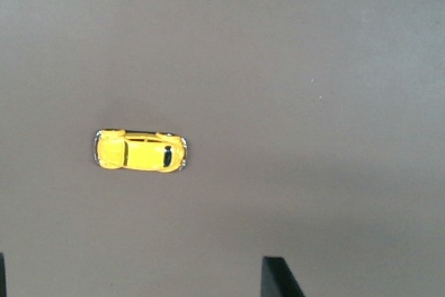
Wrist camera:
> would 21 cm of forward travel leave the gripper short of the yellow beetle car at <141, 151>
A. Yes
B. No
A
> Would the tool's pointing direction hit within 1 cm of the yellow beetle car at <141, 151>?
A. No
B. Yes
A
